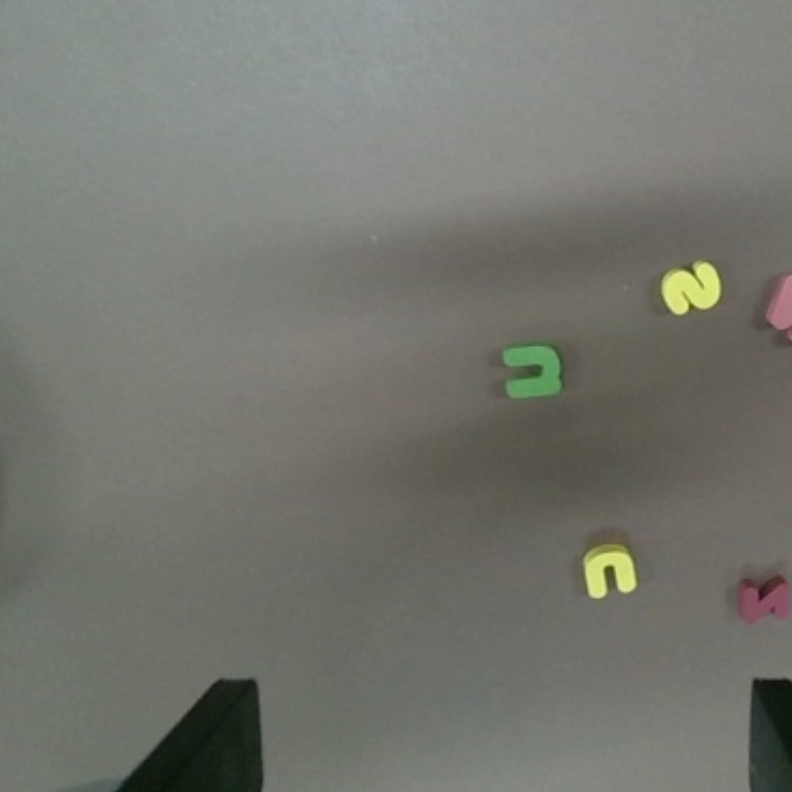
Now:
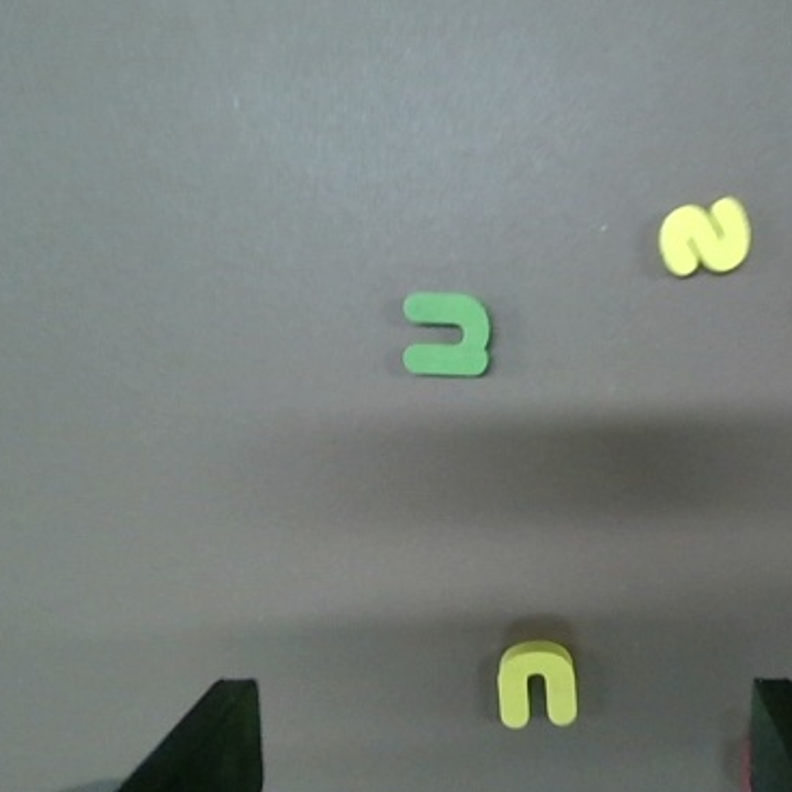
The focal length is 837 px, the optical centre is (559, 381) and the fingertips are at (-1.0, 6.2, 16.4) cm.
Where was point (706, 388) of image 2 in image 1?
[700, 379]
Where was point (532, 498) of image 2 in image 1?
[596, 460]
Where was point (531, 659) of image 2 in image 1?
[605, 557]
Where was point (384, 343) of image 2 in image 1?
[489, 377]
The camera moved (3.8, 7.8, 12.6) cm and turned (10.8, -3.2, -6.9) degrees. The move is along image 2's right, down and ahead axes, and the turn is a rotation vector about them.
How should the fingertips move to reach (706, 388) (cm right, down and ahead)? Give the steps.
Match in image 1: (700, 379)
Lens distortion: small
Corrected for the turn = (700, 379) rotated by (-10.8, 3.2, 6.9) degrees = (741, 560)
Disparity in y = 560 - 388 = 172 px
Pixels from centre = 560 - 381 = 179 px
Depth = (focal length * move down - pixels from centre * move ahead) / disparity = (837 * 7.8 - 179 * 12.6) / 172 = (6528.6 - 2255.4) / 172 = 4273.2 / 172 = 24.8 cm
Right of the camera = (x - centre x) * depth / focal length = (706 - 559) * 24.8 / 837 = 4.4 cm
Down from the camera = (y - centre y) * depth / focal length = (388 - 381) * 24.8 / 837 = 0.2 cm
From the fingertips = (right, down, depth) - fingertips = (4.4, 0.2, 24.8) - (-1.0, 6.2, 16.4) = (5.4, -6.0, 8.4) cm
If I closed now, would that point be between the fingertips? no
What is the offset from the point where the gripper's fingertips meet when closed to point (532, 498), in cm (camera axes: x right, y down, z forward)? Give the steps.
Match in image 1: (596, 460)
Lens distortion: small
Corrected for the turn = (596, 460) rotated by (-10.8, 3.2, 6.9) degrees = (625, 631)
Disparity in y = 631 - 498 = 133 px
Pixels from centre = 631 - 381 = 250 px
Depth = (focal length * move down - pixels from centre * move ahead) / disparity = (837 * 7.8 - 250 * 12.6) / 133 = (6528.6 - 3150) / 133 = 3378.6 / 133 = 25.4 cm
Right of the camera = (x - centre x) * depth / focal length = (532 - 559) * 25.4 / 837 = -0.8 cm
Down from the camera = (y - centre y) * depth / focal length = (498 - 381) * 25.4 / 837 = 3.6 cm
From the fingertips = (right, down, depth) - fingertips = (-0.8, 3.6, 25.4) - (-1.0, 6.2, 16.4) = (0.2, -2.6, 9.0) cm
If I closed now, would that point be between the fingertips? no
